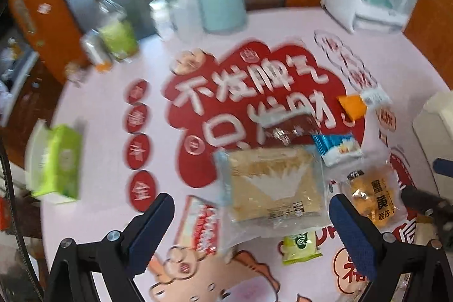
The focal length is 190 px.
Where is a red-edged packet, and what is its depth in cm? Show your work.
Location: (283, 127)
Endpoints: (264, 134), (313, 116)
Size in the image = √((313 - 264)² + (134 - 116)²) = 52 px
True size ≈ 8.0 cm
Distance = focal length · true size / size in the image = 190 · 8.0 / 52 = 29.2 cm
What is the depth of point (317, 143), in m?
0.26
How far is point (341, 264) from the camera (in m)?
0.20
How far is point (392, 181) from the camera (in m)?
0.21
